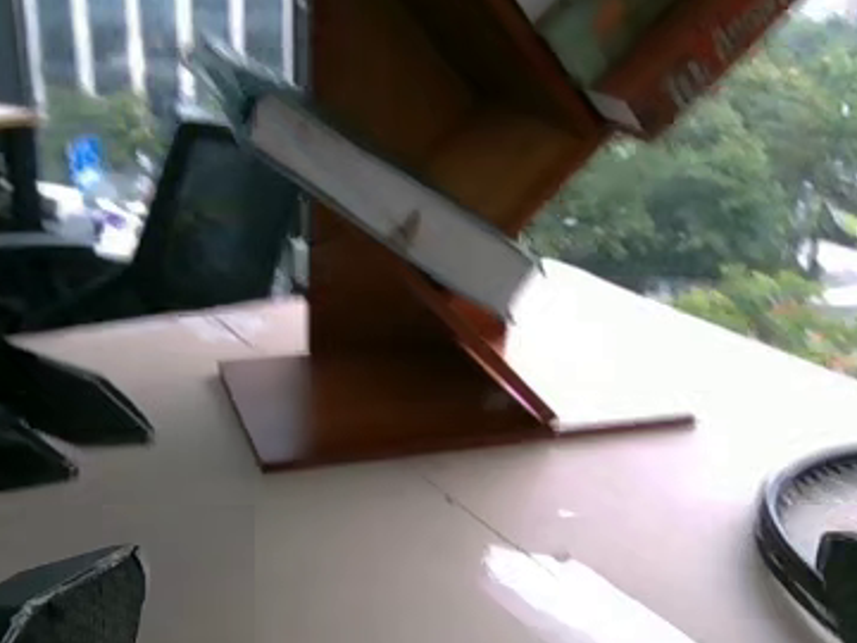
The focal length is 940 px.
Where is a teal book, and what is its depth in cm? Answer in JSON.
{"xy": [363, 170], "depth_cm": 47.3}
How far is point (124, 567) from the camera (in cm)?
9.7
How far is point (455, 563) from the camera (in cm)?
45.5
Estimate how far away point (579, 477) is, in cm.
54.0
